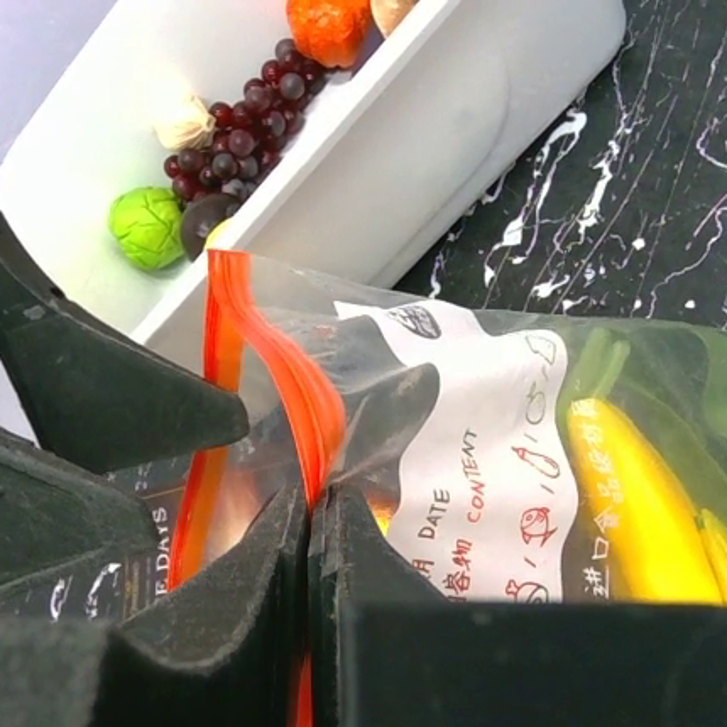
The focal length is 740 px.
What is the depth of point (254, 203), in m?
0.374
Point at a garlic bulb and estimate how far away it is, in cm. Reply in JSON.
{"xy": [181, 119], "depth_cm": 58.8}
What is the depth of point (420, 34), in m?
0.342
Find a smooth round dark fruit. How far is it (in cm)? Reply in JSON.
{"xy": [240, 139], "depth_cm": 57.4}
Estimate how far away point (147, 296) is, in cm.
62.7
